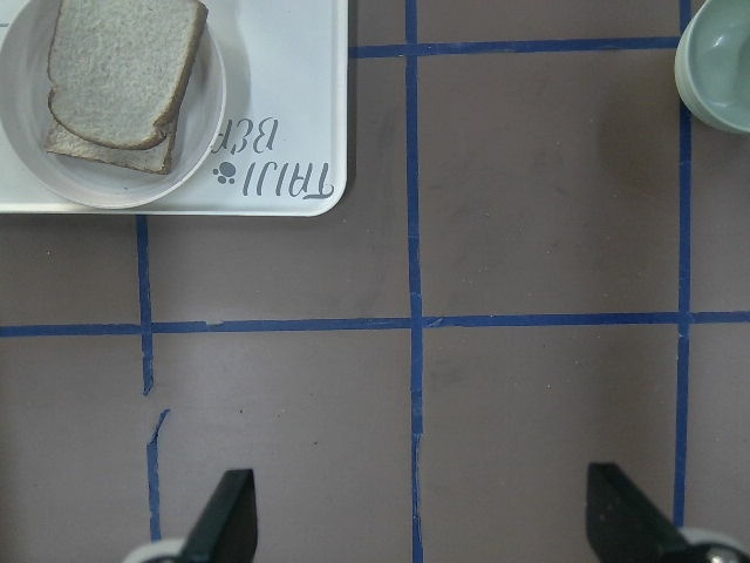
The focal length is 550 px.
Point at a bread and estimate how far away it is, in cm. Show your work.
Location: (121, 53)
Endpoints: (49, 75), (189, 75)
Size in the image = 189 - 49 = 140 px
True size ≈ 11.2 cm
Depth = focal length × true size / size in the image = 550 × 11.2 / 140 = 44.0 cm
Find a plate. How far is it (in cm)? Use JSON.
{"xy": [95, 184], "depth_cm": 48.9}
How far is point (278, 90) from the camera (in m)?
0.48
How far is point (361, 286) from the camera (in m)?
0.49
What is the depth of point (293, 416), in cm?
49.8
